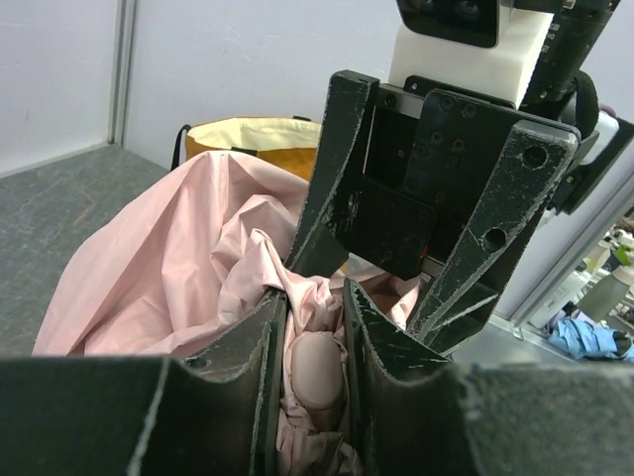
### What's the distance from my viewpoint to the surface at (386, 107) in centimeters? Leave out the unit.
18.0

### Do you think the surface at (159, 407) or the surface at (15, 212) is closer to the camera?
surface at (159, 407)

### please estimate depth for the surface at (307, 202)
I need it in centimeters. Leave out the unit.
17.8

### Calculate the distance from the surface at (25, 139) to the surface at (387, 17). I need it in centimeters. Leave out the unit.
69.7

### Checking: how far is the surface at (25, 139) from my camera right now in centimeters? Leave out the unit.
71.0

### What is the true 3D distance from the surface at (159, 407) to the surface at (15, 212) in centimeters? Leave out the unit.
74.6

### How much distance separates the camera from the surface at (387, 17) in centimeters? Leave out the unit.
68.0

